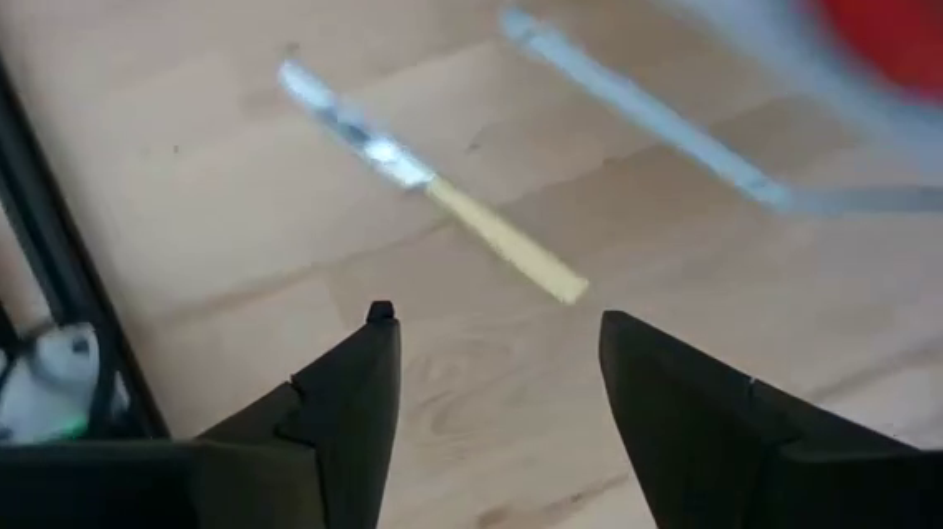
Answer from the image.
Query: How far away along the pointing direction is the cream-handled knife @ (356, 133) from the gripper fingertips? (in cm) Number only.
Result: 21.7
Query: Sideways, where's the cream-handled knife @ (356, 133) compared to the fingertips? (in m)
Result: left by 0.064
